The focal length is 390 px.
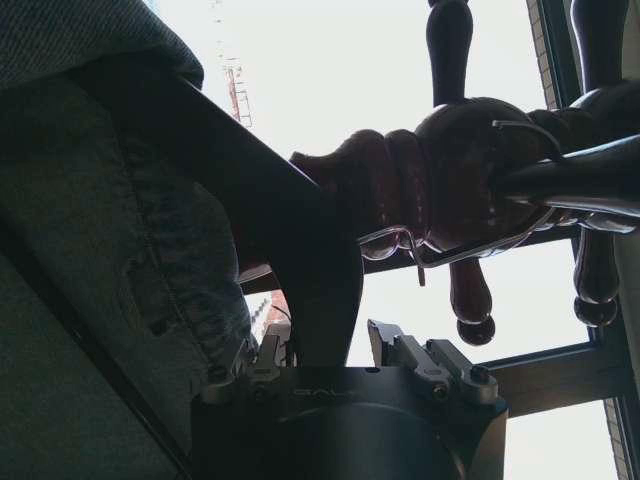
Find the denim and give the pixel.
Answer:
(91,230)

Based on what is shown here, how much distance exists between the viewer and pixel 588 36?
0.783 ft

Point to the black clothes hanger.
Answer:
(271, 221)

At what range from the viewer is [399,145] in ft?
0.65
